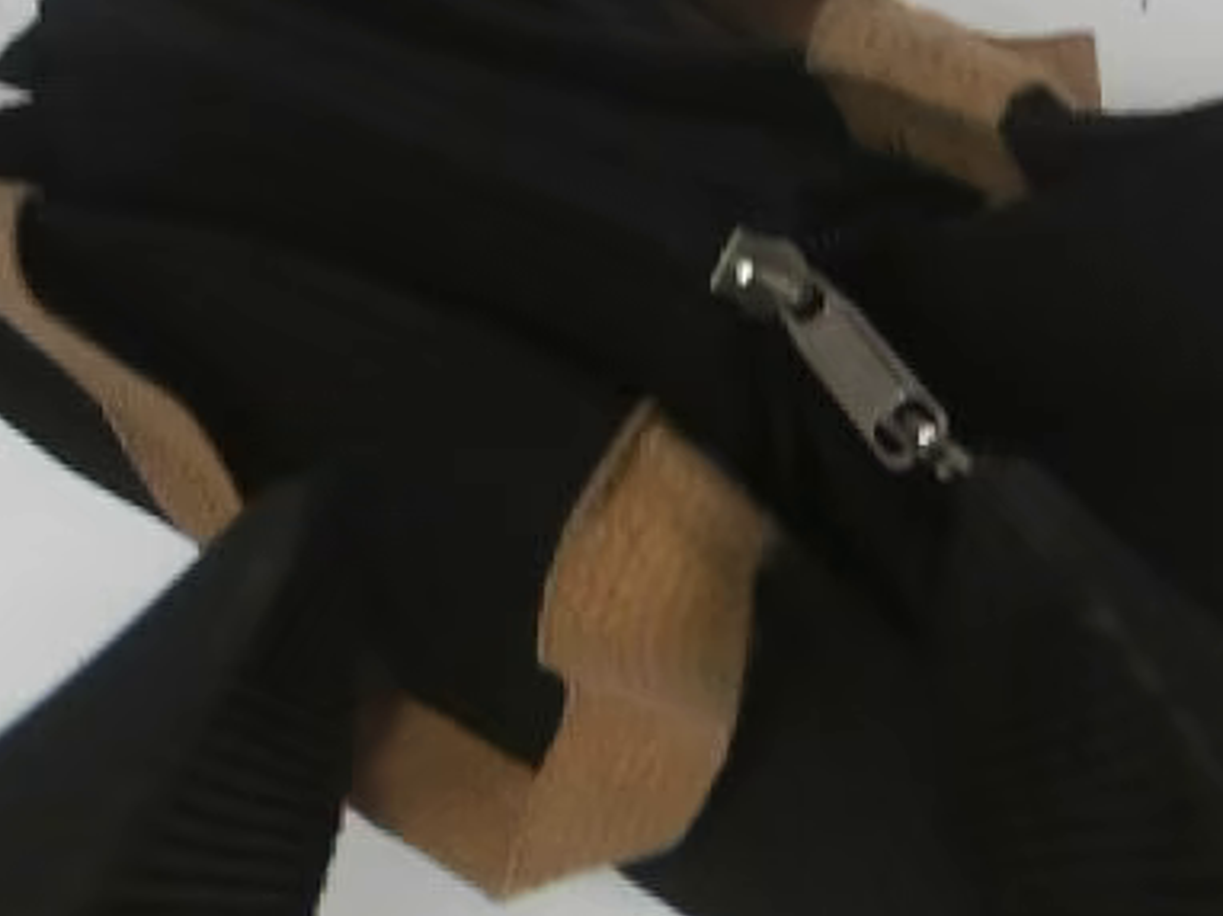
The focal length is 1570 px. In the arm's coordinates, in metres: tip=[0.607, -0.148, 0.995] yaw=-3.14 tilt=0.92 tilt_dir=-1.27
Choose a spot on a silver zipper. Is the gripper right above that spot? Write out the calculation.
Silver zipper: at (834, 350)
Going straight down, the gripper lands at: (1031, 832)
Offset right in the image ≈ 0.002 m
Offset up in the image ≈ 0.043 m
Image right, in the arm's axes = (cos(yaw), sin(yaw)) = (cos(-3.14), sin(-3.14)) = (-1.000, -0.002)
Image up, in the arm's axes = (-sin(yaw), cos(yaw)) = (0.002, -1.000)
Move = offset right · image right + offset up · image up = 0.002 · (-1.000, -0.002) + 0.043 · (0.002, -1.000) = (-0.002, -0.043) m
Target = tip + move = (0.607, -0.148) + (-0.002, -0.043) = (0.605, -0.191) m
Length of the move = √((-0.002)² + (-0.043)²) = 0.043 m
Lined up (within 0.02 m)? 0.043 ≥ 0.02, so no
